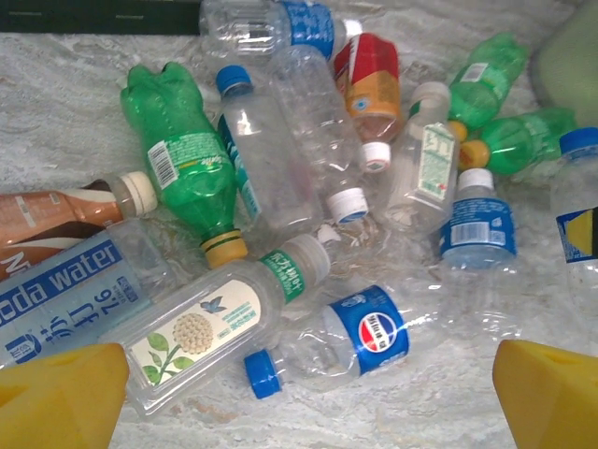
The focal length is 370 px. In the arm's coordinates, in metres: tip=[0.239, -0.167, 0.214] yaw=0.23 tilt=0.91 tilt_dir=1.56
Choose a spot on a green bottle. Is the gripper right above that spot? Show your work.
Green bottle: at (187, 159)
Spot straight below the gripper: (228, 382)
Error right in the picture ≈ -0.047 m
Error up in the picture ≈ 0.141 m
Picture right, in the arm's axes = (cos(yaw), sin(yaw)) = (cos(0.23), sin(0.23)) = (0.974, 0.228)
Picture up, in the arm's axes = (-sin(yaw), cos(yaw)) = (-0.228, 0.974)
Move = error right · picture right + error up · picture up = -0.047 · (0.974, 0.228) + 0.141 · (-0.228, 0.974) = (-0.078, 0.127) m
Goal = tip + move = (0.239, -0.167) + (-0.078, 0.127) = (0.161, -0.040) m
Length of the move = √((-0.078)² + 0.127²) = 0.149 m
Lined up (within 0.02 m)? 0.149 ≥ 0.02, so no
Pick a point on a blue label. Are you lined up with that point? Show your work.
Blue label: at (377, 329)
Spot straight below the gripper: (228, 382)
Error right in the picture ≈ 0.093 m
Error up in the picture ≈ 0.033 m
Picture right, in the arm's axes = (cos(yaw), sin(yaw)) = (cos(0.23), sin(0.23)) = (0.974, 0.228)
Picture up, in the arm's axes = (-sin(yaw), cos(yaw)) = (-0.228, 0.974)
Move = error right · picture right + error up · picture up = 0.093 · (0.974, 0.228) + 0.033 · (-0.228, 0.974) = (0.083, 0.053) m
Goal = tip + move = (0.239, -0.167) + (0.083, 0.053) = (0.322, -0.114) m
Length of the move = √(0.083² + 0.053²) = 0.098 m
Lined up (within 0.02 m)? 0.098 ≥ 0.02, so no
